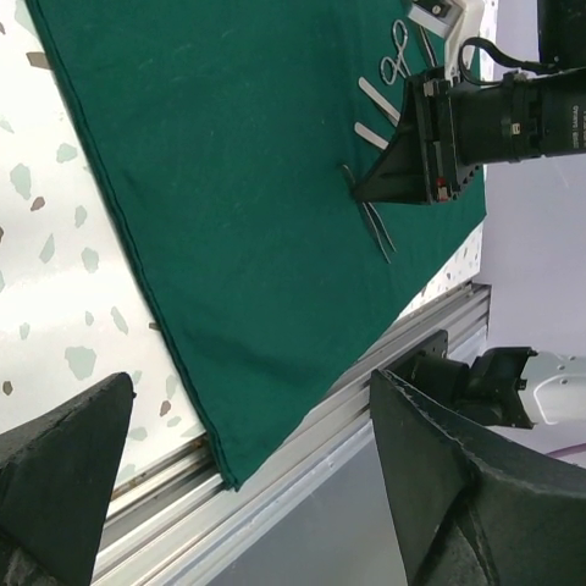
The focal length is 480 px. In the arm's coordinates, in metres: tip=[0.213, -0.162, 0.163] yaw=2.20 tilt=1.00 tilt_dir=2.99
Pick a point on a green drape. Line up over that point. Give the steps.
Green drape: pixel (233, 159)
Where the gripper would land: (41, 302)
Gap right in the picture ≈ 0.137 m
Gap up in the picture ≈ 0.081 m
Picture right, in the arm's axes = (cos(yaw), sin(yaw)) = (cos(2.20), sin(2.20)) = (-0.589, 0.808)
Picture up, in the arm's axes = (-sin(yaw), cos(yaw)) = (-0.808, -0.589)
Move = gap right * picture right + gap up * picture up = 0.137 * (-0.589, 0.808) + 0.081 * (-0.808, -0.589) = (-0.146, 0.063) m
Target = tip + move = (0.213, -0.162) + (-0.146, 0.063) = (0.067, -0.099) m
Length of the move = sqrt((-0.146)^2 + 0.063^2) = 0.159 m
Lined up before the move (within 0.02 m)? 0.159 >= 0.02, so no
